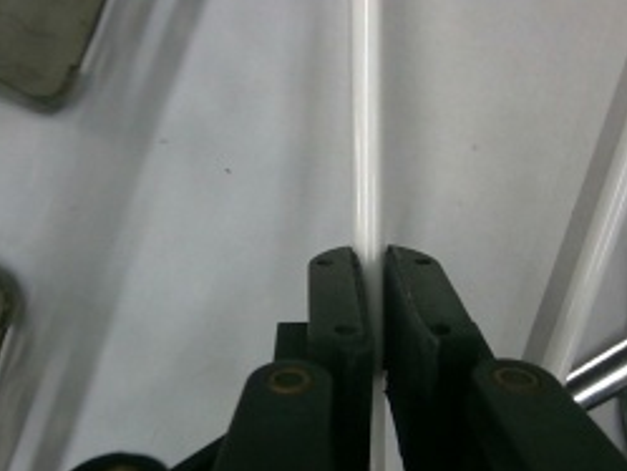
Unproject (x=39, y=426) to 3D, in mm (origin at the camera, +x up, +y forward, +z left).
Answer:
(-50, 142, 72)

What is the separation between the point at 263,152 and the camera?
0.457 feet

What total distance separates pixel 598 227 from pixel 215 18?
0.355ft

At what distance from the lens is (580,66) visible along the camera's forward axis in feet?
0.428

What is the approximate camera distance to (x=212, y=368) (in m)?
0.137

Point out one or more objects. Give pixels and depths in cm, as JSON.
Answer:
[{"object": "thin white stick", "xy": [366, 142], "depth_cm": 13.3}]

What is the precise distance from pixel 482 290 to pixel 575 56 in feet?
0.199

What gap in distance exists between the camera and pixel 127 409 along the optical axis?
5.47 inches

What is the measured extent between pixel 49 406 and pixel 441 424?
11.4cm

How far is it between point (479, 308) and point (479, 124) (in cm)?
4.4

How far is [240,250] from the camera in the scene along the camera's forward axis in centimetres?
13.8

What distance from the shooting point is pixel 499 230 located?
0.130 m

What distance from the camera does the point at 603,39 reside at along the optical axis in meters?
0.130

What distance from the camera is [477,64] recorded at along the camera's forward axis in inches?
5.27

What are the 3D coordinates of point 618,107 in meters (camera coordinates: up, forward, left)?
(0.030, 0.129, -0.072)
